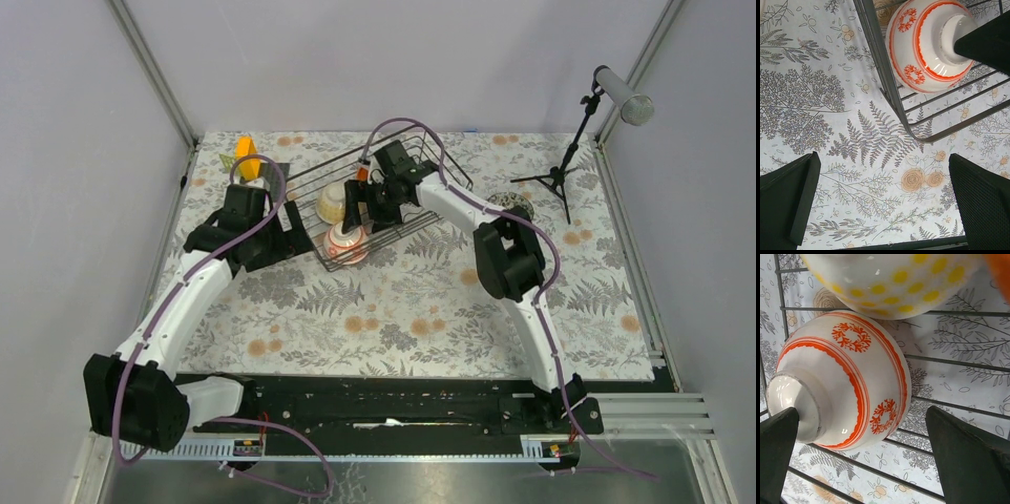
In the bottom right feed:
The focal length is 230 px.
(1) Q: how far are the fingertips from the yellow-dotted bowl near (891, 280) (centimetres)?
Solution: 8.0 centimeters, roughly.
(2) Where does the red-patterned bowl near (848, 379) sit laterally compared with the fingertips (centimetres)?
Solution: Best guess: 0.8 centimeters to the left.
